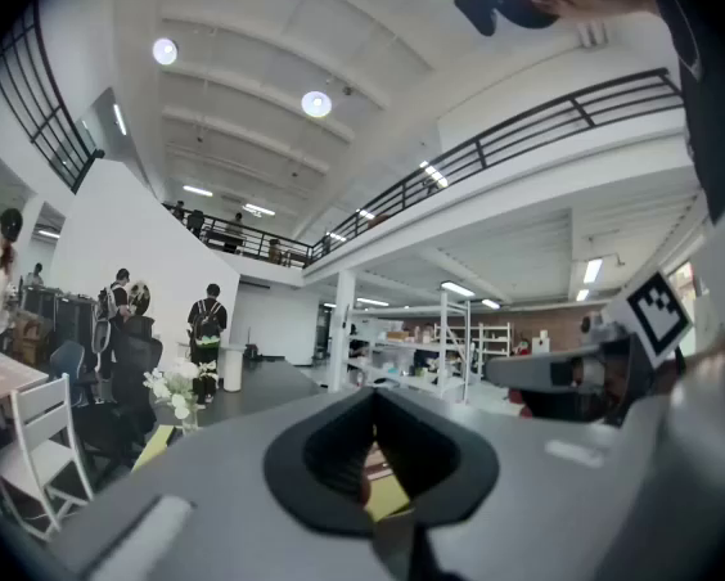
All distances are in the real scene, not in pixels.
The straight-line distance between the point at (295, 316) and the point at (451, 310) is 5.46m.
The point at (415, 382) has a depth from the camera of 2.02m.
The range from the camera to the point at (451, 310) is 1.99m.
